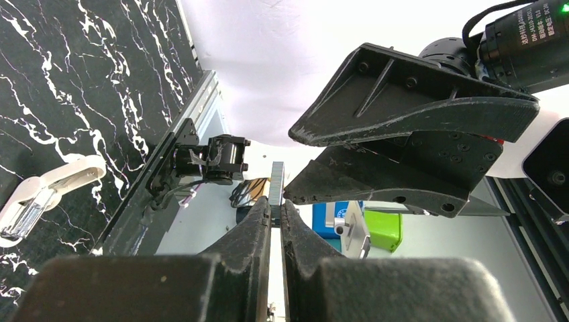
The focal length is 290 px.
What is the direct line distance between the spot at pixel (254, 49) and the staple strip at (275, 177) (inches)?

Roughly 24.2 inches.

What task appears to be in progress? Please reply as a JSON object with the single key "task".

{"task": "holding a thin silvery strip, apparently staples, probably in order to load it into the pale stapler"}

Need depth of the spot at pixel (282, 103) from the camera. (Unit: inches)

Roughly 31.3 inches.

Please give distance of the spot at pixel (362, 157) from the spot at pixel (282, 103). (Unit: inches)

Roughly 24.1 inches.

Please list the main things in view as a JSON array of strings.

["black gripper fingers at the bottom edge", "thin silvery strip", "pale stapler-like object", "black marble-patterned surface", "second black robotic gripper", "blue object", "green object", "white background material"]

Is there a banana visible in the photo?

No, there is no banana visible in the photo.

